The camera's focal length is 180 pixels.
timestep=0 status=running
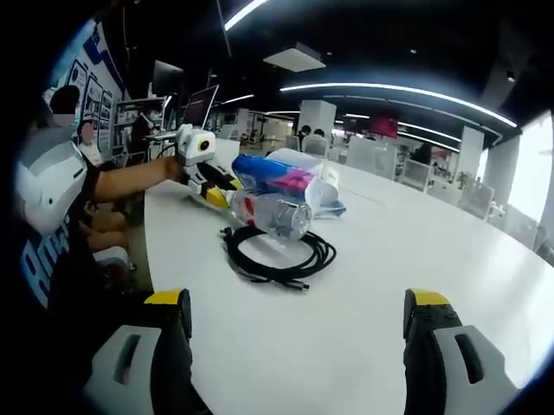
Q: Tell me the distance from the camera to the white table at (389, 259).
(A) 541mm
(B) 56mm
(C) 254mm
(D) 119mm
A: (C) 254mm
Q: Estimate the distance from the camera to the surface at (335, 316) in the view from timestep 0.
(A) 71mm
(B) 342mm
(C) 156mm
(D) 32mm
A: (C) 156mm
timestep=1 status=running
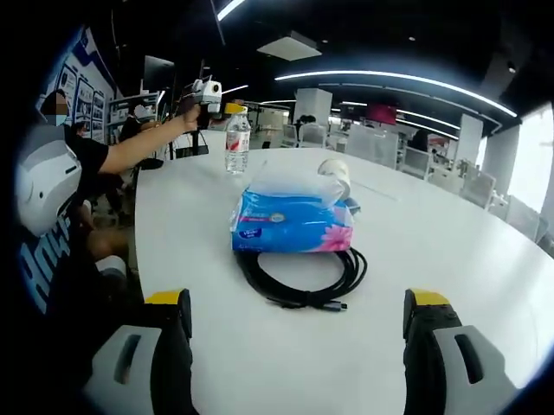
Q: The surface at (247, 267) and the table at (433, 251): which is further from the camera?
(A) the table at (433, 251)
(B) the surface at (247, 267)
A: (A) the table at (433, 251)
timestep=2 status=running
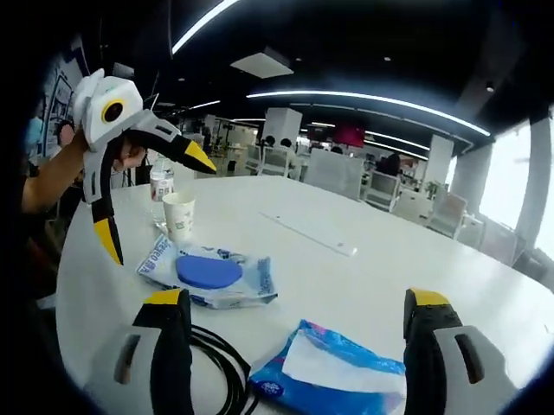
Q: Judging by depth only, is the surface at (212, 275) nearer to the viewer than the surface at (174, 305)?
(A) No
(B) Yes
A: (A) No
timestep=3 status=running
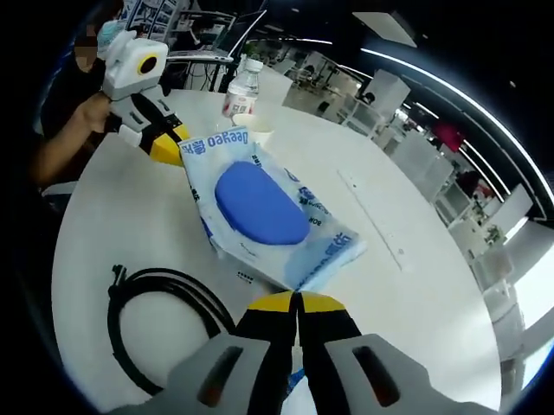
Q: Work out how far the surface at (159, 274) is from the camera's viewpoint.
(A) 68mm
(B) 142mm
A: (B) 142mm
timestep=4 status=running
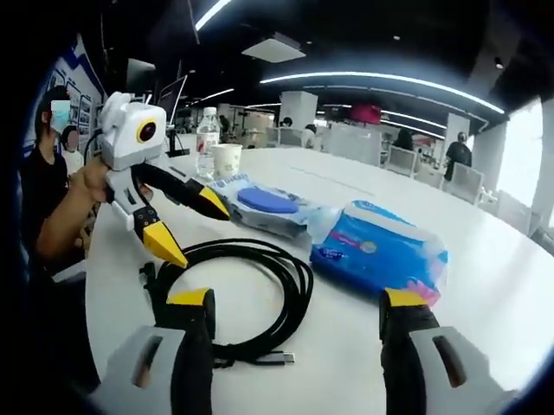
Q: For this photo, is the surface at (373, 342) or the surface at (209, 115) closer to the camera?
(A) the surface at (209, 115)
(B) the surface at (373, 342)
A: (B) the surface at (373, 342)
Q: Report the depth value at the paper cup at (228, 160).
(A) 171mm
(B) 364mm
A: (B) 364mm
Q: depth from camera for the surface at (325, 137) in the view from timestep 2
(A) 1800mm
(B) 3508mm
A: (B) 3508mm
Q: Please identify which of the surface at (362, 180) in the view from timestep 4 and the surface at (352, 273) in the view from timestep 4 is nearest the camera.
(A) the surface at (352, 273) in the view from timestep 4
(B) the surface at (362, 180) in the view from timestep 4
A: (A) the surface at (352, 273) in the view from timestep 4
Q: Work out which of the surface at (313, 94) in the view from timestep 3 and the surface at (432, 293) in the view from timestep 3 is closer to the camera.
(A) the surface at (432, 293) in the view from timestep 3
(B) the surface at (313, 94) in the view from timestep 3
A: (A) the surface at (432, 293) in the view from timestep 3
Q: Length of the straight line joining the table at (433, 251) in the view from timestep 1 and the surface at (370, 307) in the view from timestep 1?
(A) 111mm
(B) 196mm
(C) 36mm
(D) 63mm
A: (B) 196mm
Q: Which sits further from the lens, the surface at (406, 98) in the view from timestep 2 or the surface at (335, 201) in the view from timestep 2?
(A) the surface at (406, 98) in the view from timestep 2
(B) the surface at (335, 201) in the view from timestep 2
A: (A) the surface at (406, 98) in the view from timestep 2
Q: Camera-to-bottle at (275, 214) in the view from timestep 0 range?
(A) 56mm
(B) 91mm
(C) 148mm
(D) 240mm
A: (D) 240mm
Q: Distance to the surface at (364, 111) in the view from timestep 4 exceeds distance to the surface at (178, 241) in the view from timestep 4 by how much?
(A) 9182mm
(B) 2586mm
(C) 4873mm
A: (B) 2586mm
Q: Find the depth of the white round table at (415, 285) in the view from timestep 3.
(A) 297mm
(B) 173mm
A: (A) 297mm
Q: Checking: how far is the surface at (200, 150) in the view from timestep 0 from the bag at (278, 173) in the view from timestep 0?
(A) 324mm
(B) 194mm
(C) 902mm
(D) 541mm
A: (B) 194mm
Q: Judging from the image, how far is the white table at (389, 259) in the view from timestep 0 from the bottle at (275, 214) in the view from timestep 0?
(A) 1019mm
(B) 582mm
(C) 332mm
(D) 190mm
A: (D) 190mm
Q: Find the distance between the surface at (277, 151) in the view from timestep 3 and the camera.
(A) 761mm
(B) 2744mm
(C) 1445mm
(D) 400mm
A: (D) 400mm
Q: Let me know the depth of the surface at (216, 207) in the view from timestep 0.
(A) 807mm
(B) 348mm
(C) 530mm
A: (B) 348mm
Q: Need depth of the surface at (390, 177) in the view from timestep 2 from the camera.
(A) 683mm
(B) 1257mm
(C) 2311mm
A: (C) 2311mm
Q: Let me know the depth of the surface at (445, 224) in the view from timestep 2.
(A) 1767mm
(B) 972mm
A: (A) 1767mm
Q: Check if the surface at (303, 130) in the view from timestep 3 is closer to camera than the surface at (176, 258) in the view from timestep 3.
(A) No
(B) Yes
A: (A) No
